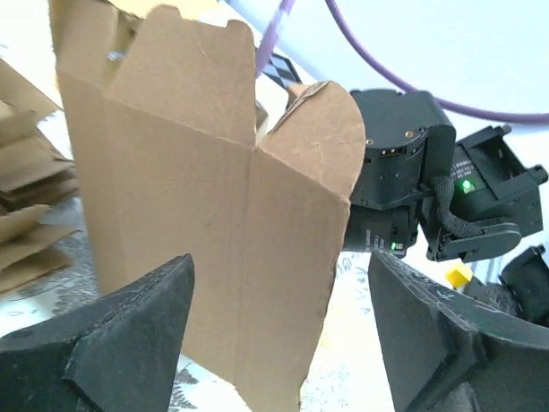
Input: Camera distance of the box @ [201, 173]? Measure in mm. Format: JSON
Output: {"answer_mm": 180}
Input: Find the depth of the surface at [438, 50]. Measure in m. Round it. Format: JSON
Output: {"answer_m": 0.68}
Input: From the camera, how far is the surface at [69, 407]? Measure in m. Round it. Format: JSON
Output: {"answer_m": 0.07}
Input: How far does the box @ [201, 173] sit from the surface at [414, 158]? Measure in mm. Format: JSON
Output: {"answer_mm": 120}
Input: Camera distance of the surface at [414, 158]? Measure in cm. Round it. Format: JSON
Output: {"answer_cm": 22}
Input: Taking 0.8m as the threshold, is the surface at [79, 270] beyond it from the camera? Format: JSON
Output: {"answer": false}
